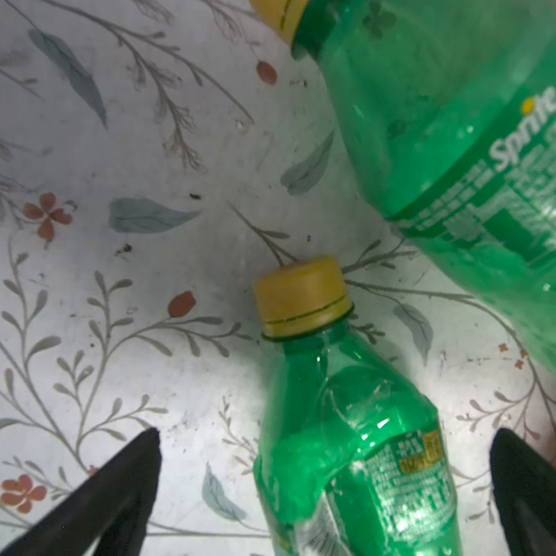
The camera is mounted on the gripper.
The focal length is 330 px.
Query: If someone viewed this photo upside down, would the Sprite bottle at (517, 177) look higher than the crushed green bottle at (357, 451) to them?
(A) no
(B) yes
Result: (A)
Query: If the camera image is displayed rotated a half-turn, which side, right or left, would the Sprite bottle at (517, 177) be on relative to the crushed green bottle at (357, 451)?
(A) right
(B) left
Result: (B)
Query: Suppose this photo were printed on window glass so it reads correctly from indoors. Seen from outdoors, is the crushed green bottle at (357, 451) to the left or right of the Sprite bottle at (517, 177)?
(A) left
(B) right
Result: (B)
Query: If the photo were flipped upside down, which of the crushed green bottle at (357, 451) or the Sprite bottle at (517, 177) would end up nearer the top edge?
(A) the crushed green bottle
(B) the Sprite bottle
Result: (A)
